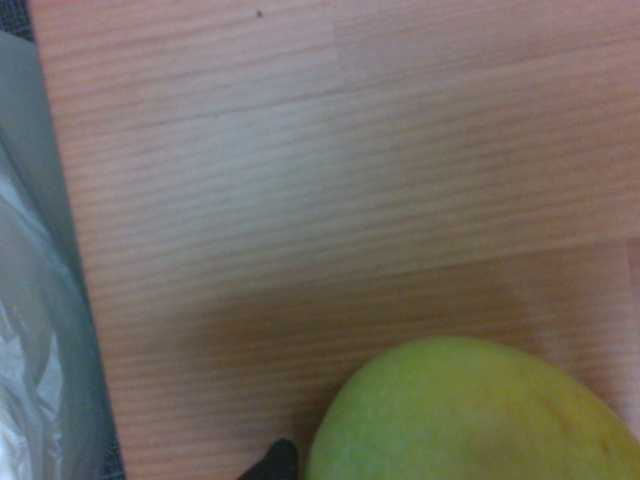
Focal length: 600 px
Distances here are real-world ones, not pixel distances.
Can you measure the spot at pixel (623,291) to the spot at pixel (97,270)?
Straight line: 11cm.
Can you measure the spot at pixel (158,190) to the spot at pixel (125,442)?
Straight line: 6cm.
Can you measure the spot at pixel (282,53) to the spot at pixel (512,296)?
Straight line: 7cm.
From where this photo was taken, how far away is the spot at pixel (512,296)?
Roughly 12cm.
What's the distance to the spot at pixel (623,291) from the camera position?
Maybe 12cm.
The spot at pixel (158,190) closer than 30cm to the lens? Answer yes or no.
yes
